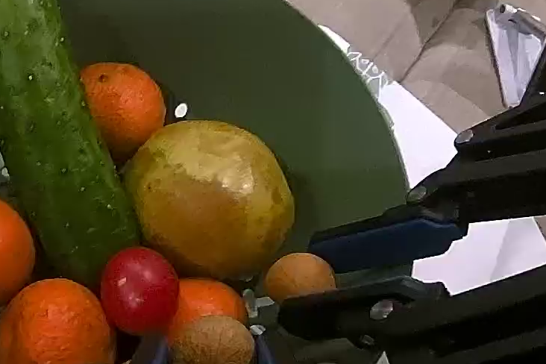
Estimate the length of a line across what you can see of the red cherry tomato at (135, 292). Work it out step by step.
Physical span: about 2.7 cm
Edge pixels: (99, 292), (179, 292)
Apparent span = 179 - 99 = 80 px
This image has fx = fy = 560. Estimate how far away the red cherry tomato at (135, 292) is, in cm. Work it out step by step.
Depth = focal length * physical span / apparent span = 560 * 2.7 / 80 = 18.9 cm
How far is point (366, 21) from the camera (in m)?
0.39
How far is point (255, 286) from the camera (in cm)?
21.4
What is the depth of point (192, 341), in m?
0.15
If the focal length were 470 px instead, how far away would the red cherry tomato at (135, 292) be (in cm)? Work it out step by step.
Depth = focal length * physical span / apparent span = 470 * 2.7 / 80 = 15.9 cm
